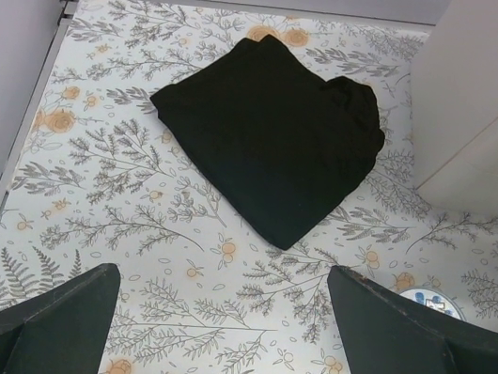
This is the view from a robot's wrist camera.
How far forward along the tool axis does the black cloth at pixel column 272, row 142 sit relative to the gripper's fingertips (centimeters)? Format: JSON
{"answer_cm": 22.6}
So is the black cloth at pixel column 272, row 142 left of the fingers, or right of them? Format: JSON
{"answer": "right"}
